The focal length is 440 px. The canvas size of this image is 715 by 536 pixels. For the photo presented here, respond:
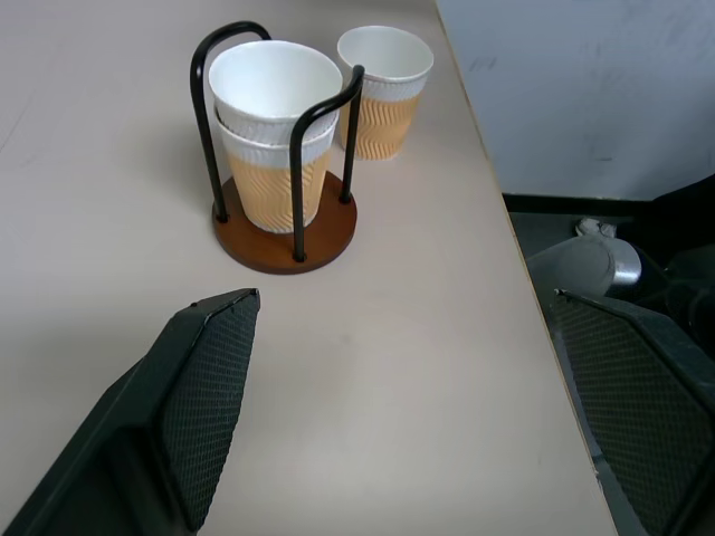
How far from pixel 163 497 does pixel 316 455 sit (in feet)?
0.607

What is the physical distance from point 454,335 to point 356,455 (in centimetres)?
10.1

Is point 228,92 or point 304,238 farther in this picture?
point 304,238

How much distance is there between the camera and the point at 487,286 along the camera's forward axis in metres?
0.318

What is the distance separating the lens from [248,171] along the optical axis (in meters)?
0.251

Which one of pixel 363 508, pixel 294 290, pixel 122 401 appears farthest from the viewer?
pixel 294 290

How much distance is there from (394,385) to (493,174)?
21.5 cm

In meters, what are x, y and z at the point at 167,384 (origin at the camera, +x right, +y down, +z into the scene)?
(-0.028, 0.017, 0.063)

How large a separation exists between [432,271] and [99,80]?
33.0cm

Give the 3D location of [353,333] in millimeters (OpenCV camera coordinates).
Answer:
(-3, 40, 282)

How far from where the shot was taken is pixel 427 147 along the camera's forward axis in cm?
38.9

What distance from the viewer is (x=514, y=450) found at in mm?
254

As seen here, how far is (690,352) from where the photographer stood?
69 mm

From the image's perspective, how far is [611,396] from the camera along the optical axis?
0.081m

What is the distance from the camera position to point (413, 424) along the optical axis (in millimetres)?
255

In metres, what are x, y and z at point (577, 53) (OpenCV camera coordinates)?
(0.450, -0.447, 0.891)

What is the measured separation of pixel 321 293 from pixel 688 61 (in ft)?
3.501

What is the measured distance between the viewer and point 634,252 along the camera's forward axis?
1.457ft

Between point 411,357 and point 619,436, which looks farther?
point 411,357

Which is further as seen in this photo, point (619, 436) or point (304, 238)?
point (304, 238)

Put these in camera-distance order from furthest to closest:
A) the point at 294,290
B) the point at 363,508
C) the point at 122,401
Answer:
the point at 294,290
the point at 363,508
the point at 122,401

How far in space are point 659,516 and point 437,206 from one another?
299 millimetres

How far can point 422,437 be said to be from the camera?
9.90 inches
